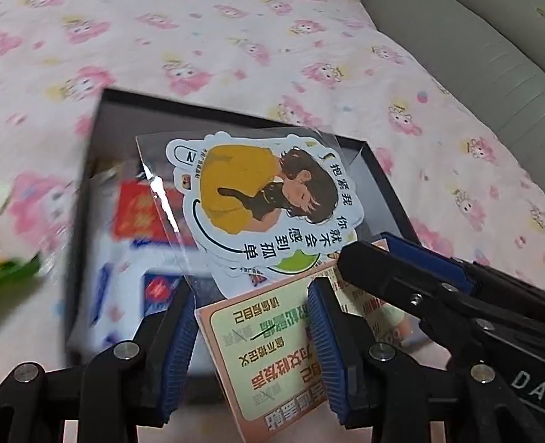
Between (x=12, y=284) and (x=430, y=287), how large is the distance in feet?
0.93

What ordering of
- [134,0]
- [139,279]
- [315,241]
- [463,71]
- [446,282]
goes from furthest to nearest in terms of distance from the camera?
[463,71] → [134,0] → [139,279] → [315,241] → [446,282]

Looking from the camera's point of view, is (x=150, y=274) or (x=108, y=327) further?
(x=150, y=274)

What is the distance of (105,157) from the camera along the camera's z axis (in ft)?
1.03

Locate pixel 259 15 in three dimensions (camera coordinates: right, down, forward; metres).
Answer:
(-0.026, -0.512, 0.752)

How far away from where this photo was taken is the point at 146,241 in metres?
0.25

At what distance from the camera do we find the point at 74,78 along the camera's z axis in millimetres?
370

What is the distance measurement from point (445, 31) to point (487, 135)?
1.400 feet

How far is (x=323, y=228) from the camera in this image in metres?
0.15

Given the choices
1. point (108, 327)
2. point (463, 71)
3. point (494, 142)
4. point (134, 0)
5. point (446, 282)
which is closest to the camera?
point (446, 282)

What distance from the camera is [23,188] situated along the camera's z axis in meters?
0.26

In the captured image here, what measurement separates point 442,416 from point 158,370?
0.07m

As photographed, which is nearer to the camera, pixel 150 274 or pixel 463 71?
pixel 150 274

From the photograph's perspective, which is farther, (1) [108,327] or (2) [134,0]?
(2) [134,0]

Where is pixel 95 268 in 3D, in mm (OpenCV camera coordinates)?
(-120, 34, 213)

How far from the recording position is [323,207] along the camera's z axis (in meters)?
0.15

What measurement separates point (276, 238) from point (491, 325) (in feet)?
0.28

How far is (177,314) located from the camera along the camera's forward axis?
3.75 inches

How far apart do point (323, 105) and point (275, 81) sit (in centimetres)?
9.6

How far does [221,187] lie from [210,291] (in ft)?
0.13

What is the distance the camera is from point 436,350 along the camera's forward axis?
335 mm

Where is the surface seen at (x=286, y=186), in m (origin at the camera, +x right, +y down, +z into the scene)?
(0.006, -0.015, 0.146)

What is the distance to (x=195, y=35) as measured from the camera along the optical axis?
572mm
